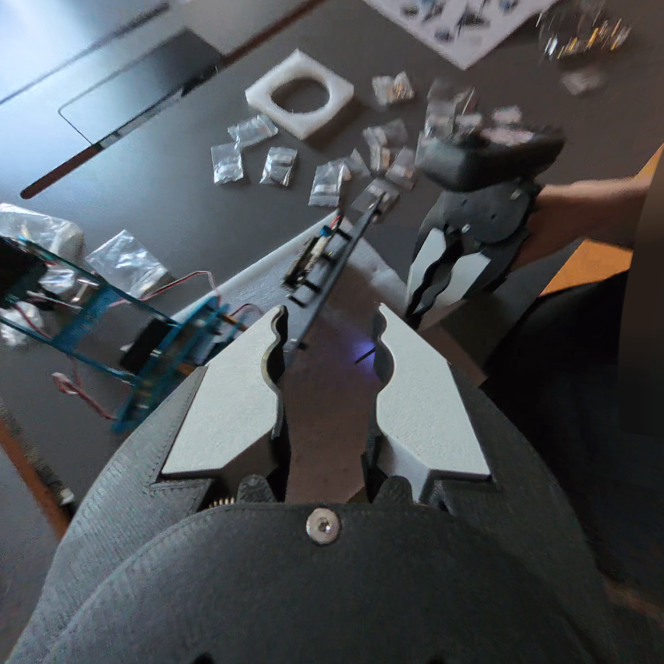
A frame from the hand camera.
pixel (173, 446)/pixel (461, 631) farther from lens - Pixel (173, 446)
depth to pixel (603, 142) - 41.1 cm
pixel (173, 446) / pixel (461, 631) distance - 6.6 cm
